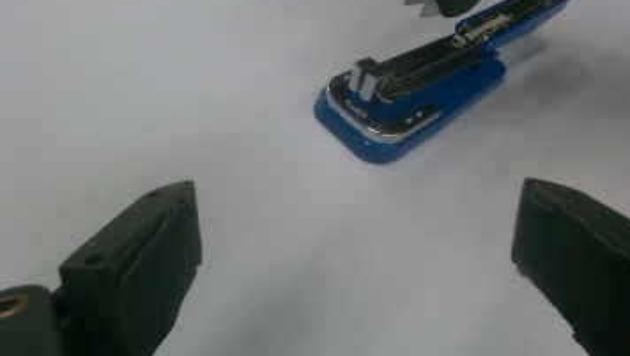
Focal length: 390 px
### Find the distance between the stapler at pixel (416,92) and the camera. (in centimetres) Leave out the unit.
20.8

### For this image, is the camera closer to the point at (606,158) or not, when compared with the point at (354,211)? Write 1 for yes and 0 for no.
0

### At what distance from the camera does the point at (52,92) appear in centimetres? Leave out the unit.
20.5

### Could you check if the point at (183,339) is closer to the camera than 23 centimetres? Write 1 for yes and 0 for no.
1

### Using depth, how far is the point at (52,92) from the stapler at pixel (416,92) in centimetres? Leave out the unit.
19.6

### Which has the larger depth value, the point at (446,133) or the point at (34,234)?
point at (446,133)

